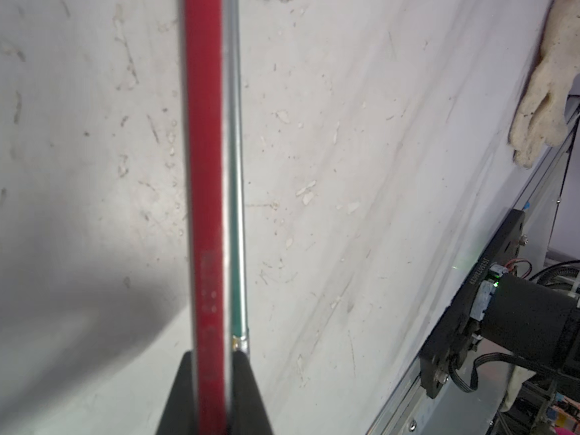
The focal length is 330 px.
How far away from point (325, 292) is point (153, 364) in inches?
3.56

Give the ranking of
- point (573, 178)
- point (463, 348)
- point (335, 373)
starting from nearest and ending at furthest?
1. point (335, 373)
2. point (463, 348)
3. point (573, 178)

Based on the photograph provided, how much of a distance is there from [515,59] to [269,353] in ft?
0.89

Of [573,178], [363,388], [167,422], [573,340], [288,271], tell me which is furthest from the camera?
[573,178]

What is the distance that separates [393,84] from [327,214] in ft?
0.21

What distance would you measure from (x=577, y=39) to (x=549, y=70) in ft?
0.20

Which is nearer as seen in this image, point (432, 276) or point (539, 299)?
point (432, 276)

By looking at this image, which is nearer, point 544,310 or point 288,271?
point 288,271

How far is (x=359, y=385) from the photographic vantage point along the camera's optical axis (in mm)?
240

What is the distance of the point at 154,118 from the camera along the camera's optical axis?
0.08 metres

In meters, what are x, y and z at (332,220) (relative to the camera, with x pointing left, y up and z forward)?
(-0.017, -0.001, 0.159)

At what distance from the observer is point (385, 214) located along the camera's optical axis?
196mm

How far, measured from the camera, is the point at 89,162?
71 millimetres

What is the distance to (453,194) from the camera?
0.875 ft

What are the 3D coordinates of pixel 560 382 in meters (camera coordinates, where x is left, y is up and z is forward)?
(-0.198, -0.113, 0.316)

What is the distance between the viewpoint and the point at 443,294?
0.32 metres

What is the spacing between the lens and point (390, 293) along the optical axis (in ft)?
0.77

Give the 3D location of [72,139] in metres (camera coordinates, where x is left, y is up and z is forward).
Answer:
(0.049, 0.016, 0.067)

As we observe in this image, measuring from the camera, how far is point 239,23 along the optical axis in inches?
3.58

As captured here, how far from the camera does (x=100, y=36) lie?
0.212 ft

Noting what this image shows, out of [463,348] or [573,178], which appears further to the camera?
[573,178]

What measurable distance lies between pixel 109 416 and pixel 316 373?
0.12 meters

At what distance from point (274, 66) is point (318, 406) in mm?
174
